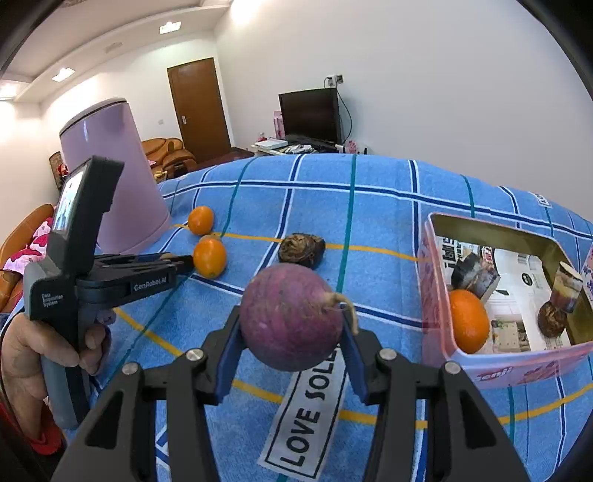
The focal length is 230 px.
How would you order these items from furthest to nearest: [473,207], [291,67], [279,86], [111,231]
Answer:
[279,86], [291,67], [111,231], [473,207]

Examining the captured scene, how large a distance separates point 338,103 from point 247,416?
1861 mm

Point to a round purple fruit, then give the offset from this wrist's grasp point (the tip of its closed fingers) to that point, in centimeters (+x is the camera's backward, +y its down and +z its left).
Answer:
(285,308), offset (4.4, -1.6, 0.3)

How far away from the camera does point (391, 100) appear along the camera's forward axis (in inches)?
42.32

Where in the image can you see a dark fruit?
(552,319)

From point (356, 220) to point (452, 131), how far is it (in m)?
1.17

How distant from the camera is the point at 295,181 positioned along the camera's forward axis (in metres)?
0.28

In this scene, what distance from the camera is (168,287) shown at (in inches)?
6.12

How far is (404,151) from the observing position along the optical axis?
1201 mm

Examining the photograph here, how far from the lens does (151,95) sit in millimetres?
2763

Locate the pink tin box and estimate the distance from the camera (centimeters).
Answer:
[434,297], 13.2 centimeters

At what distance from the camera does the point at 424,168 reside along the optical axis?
0.773ft

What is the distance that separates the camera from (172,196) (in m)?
0.37

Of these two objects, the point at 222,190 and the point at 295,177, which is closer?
the point at 295,177

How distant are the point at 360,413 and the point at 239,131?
420.1cm

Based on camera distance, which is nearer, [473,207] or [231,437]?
[231,437]

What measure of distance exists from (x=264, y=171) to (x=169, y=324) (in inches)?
9.05

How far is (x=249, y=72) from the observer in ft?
7.62

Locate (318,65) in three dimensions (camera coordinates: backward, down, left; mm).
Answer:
(-1388, -1557, -241)

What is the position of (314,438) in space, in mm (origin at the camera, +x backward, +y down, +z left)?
(-98, 106, -14)
